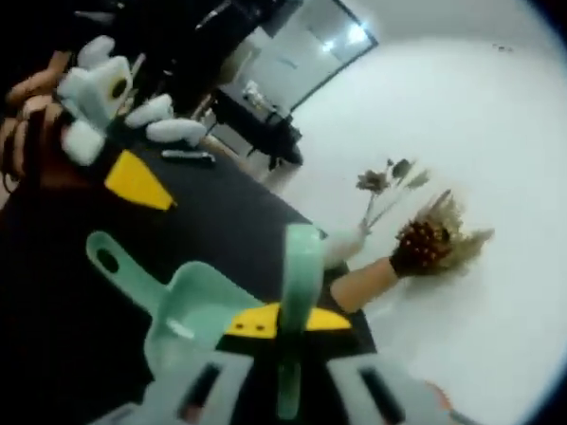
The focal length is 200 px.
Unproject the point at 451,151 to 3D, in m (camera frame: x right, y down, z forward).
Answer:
(0.554, -0.202, 0.458)

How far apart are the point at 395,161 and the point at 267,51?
1940 millimetres

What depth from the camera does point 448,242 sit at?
0.309 metres

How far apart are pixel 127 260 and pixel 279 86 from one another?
7.504 feet

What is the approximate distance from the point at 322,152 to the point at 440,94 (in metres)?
0.744

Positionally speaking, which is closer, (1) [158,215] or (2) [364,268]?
(1) [158,215]

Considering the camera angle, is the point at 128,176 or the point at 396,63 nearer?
the point at 128,176

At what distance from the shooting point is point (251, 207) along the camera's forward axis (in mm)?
387

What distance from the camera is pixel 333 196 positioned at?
82.3cm

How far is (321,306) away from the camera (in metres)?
0.335

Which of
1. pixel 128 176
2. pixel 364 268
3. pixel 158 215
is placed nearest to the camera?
pixel 128 176

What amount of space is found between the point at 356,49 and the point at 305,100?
92.6 cm

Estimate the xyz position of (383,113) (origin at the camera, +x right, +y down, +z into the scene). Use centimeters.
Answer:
(51.9, -52.0, 85.2)

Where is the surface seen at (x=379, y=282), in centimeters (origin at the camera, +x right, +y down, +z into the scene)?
(18.7, 13.8, 34.0)

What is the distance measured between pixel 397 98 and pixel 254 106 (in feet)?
2.881

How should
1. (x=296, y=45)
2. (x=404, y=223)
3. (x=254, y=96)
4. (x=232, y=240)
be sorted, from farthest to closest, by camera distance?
(x=296, y=45) > (x=254, y=96) > (x=404, y=223) > (x=232, y=240)

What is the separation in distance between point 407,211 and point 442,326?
0.356 metres

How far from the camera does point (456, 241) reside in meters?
0.294

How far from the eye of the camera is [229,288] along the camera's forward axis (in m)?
0.202

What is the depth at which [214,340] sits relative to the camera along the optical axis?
0.524ft

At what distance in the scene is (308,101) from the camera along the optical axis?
1.904 meters

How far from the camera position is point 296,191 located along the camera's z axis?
1069 millimetres

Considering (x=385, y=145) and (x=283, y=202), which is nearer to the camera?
(x=283, y=202)
